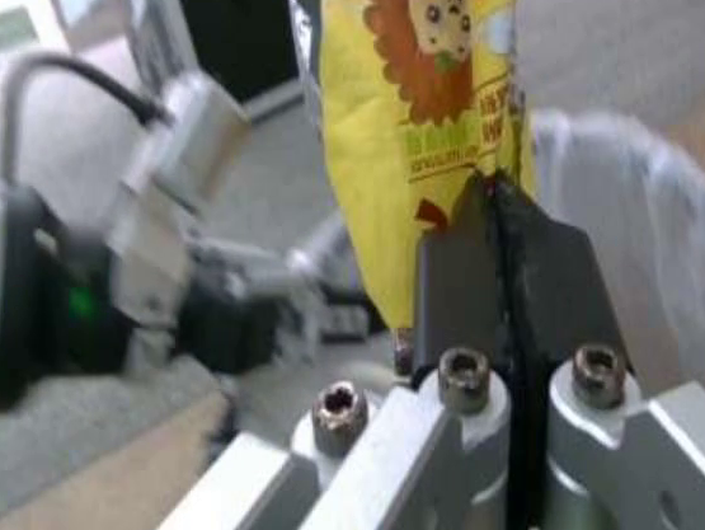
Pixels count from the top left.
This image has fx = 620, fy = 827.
So how far away from us is the spot at column 244, row 61 in this picture in centimetres?
144.8
Say the depth of the spot at column 631, row 15. Measure in centimetres.
128.2
Taking depth into account, what's the distance between the spot at column 654, row 60 and the spot at column 112, row 436 in centimetres?
105.4
The spot at column 642, row 85 — depth in centimetres?
106.2
